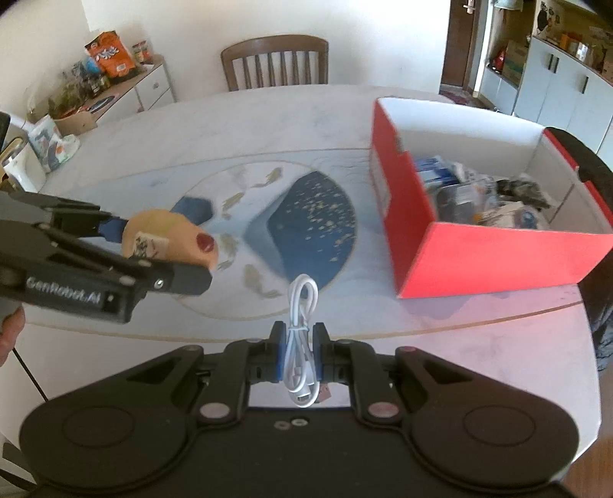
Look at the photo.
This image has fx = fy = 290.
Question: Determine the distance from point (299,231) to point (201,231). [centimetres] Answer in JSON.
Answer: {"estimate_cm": 16.7}

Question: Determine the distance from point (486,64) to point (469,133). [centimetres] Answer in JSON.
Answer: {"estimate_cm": 283.7}

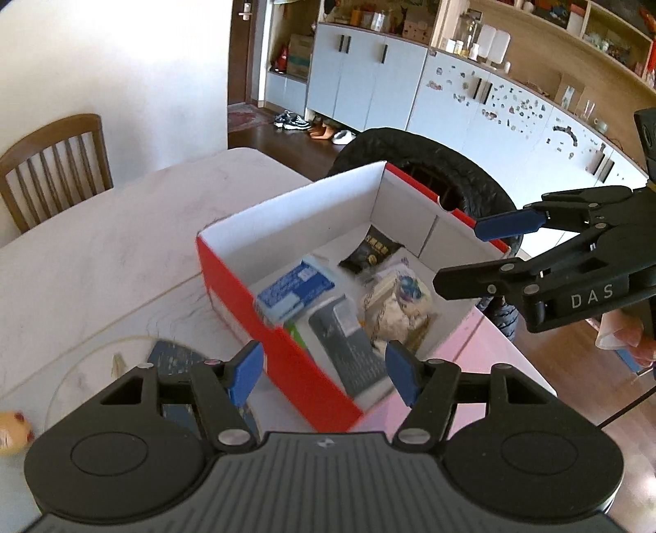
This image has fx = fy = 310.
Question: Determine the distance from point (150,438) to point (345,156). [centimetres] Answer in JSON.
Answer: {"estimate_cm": 79.0}

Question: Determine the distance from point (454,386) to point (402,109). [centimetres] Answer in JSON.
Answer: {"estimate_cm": 209.2}

